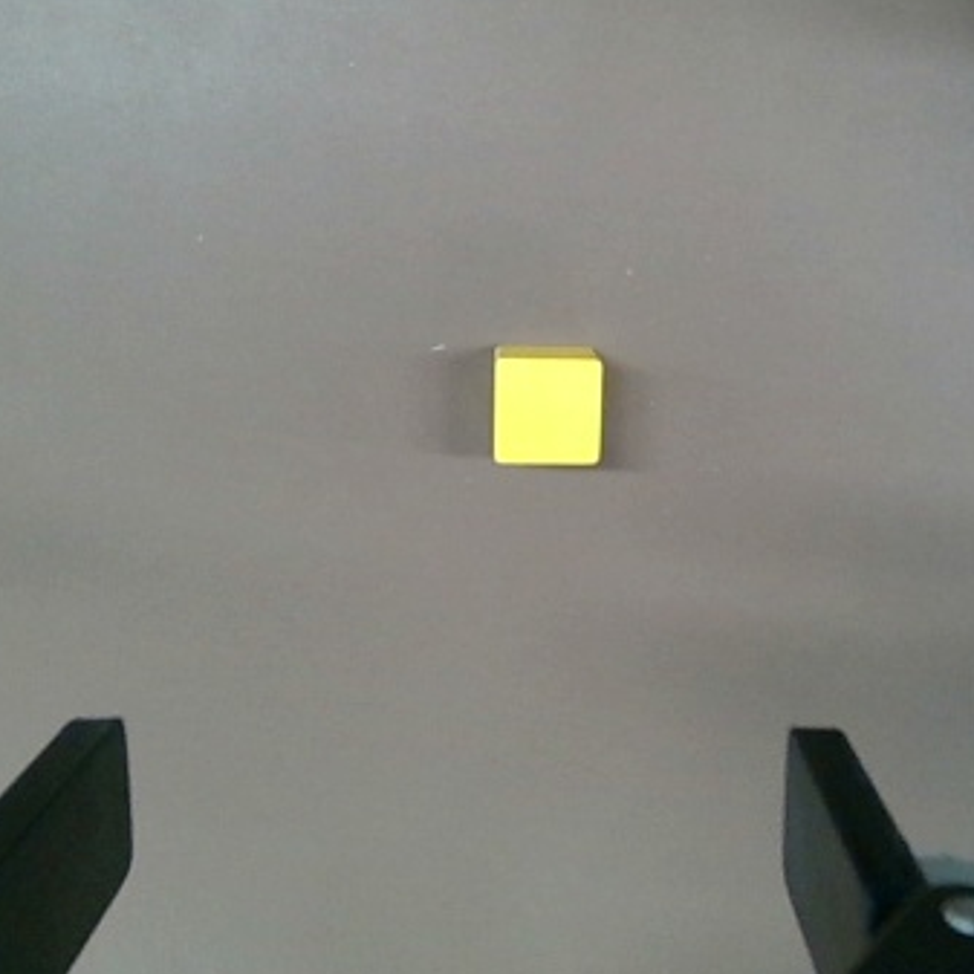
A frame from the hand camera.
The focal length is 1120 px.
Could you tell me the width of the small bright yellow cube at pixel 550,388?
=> 5.0 cm
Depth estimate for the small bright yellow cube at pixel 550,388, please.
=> 51.9 cm
